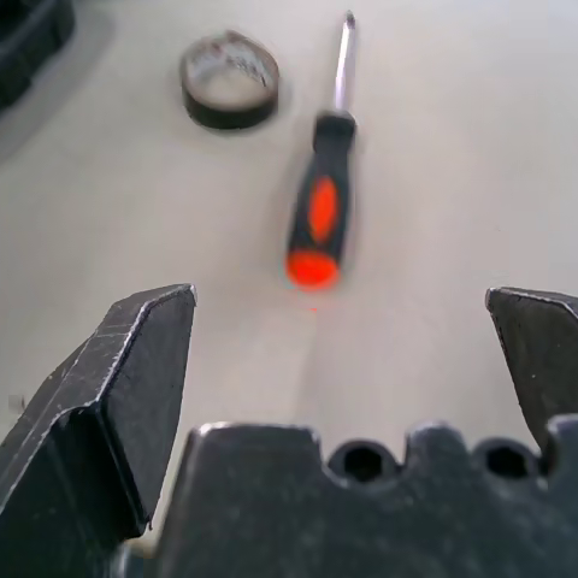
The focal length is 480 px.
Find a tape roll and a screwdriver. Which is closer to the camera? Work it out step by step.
Tape roll: at (222, 102), depth ≈ 23.8 cm
Screwdriver: at (320, 222), depth ≈ 20.3 cm
Comparison: 20.3 < 23.8
Closer: screwdriver
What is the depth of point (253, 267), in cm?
20.3
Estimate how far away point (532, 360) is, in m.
0.087
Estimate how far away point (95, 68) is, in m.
0.242
